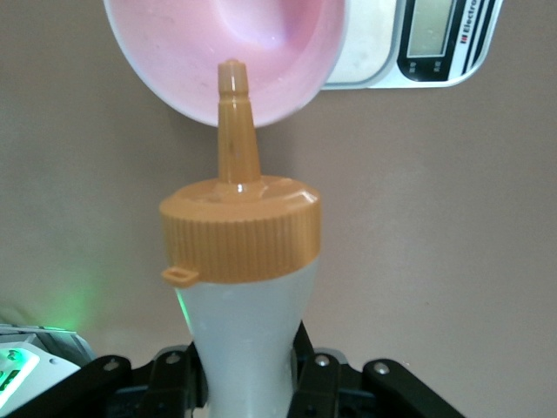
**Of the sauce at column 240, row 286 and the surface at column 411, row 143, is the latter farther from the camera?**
Yes

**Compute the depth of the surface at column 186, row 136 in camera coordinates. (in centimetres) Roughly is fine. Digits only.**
26

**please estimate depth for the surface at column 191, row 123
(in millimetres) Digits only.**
258

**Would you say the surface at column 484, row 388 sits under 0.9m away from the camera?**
Yes

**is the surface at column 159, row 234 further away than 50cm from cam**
No

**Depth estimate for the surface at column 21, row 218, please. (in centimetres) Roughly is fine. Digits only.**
33

